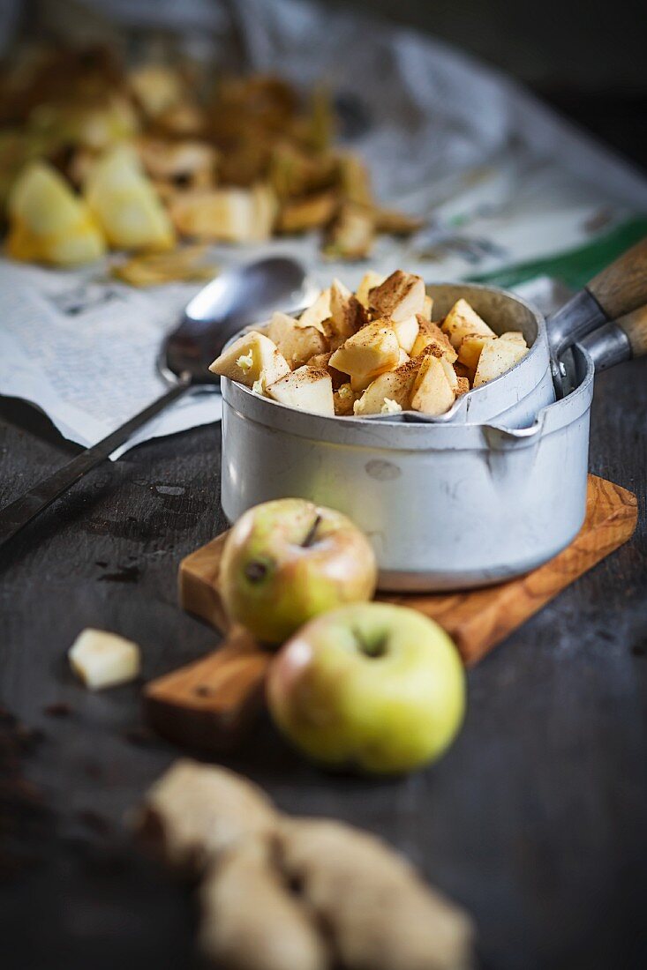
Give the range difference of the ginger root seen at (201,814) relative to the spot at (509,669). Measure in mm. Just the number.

-85

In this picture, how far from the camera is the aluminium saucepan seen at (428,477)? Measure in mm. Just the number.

565

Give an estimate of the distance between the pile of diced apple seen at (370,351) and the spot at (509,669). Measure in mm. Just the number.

127

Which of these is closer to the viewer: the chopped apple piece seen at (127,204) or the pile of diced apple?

pile of diced apple

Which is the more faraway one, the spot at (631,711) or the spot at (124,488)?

spot at (124,488)

